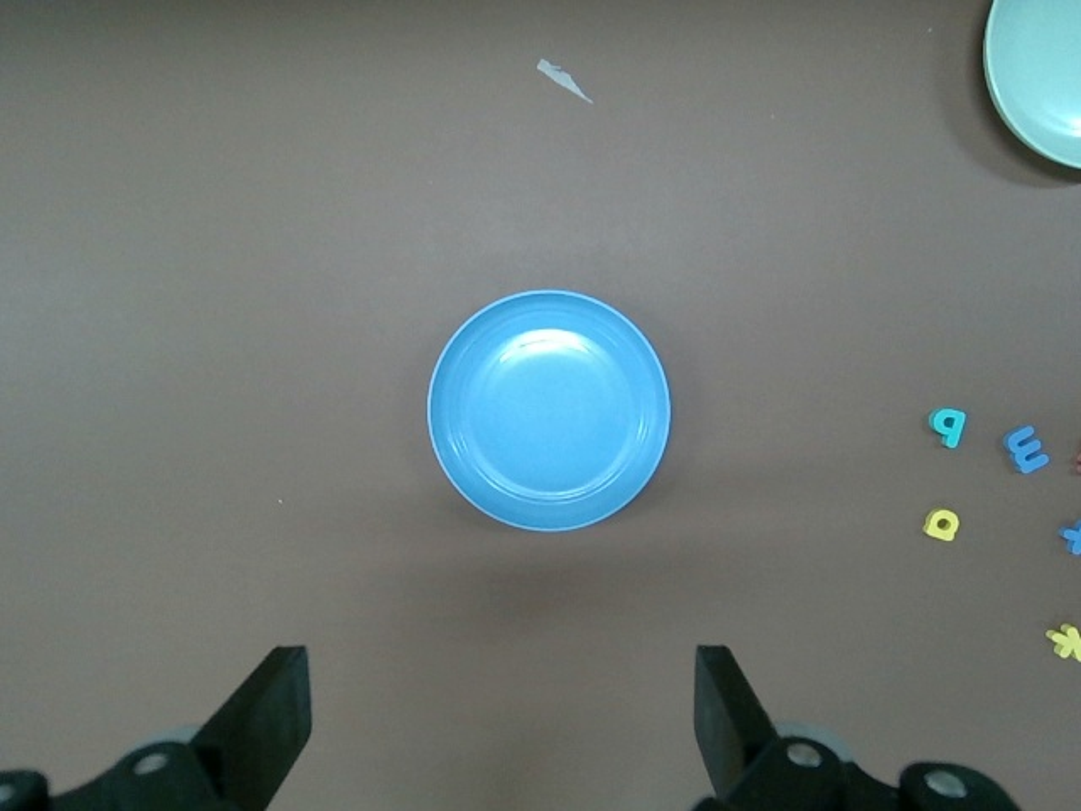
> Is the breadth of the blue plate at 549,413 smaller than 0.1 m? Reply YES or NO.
NO
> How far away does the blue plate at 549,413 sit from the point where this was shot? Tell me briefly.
The camera sees the blue plate at 549,413 at a depth of 556 mm.
